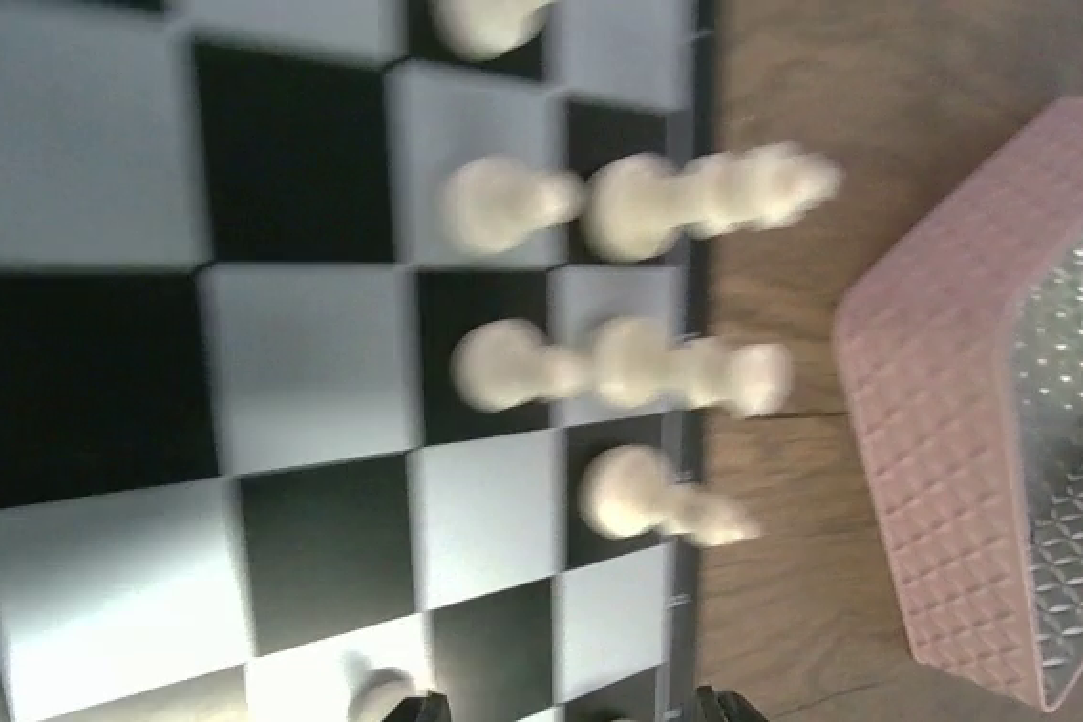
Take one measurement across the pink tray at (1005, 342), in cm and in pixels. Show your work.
Actual span ≈ 19.6 cm
Opposite edges: (1003, 149), (1003, 694)
Span in the image = 694 − 149 = 545 px
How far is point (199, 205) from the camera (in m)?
0.106
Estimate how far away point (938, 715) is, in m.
0.332
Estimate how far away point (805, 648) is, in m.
0.256
